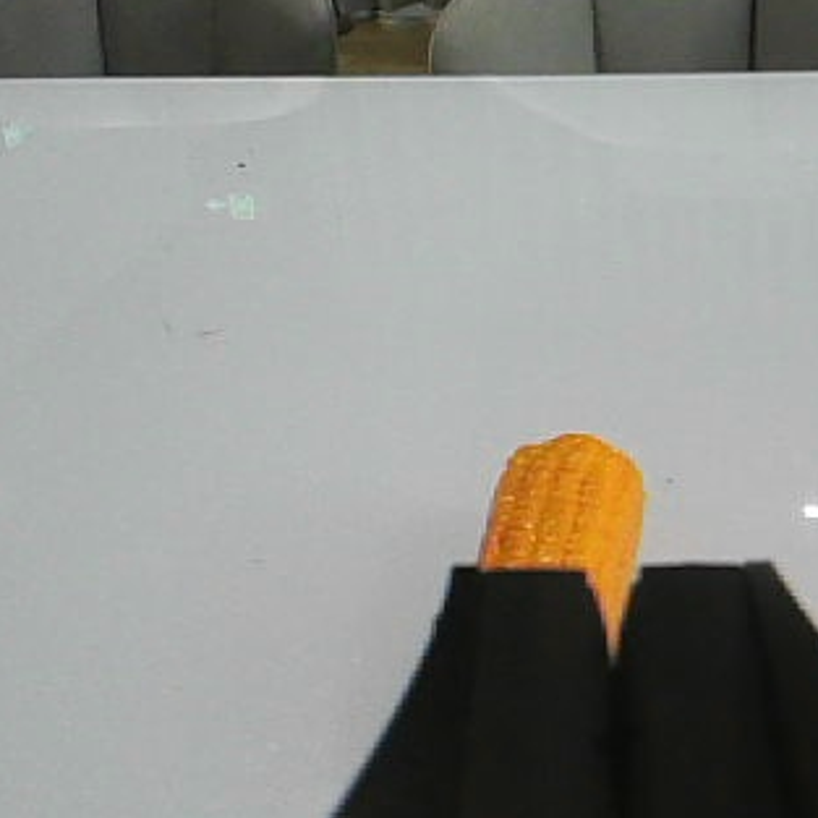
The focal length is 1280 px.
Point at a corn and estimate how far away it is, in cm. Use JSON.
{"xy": [565, 505], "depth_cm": 36.5}
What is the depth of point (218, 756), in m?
0.344
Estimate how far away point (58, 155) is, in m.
0.792
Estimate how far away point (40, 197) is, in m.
0.728
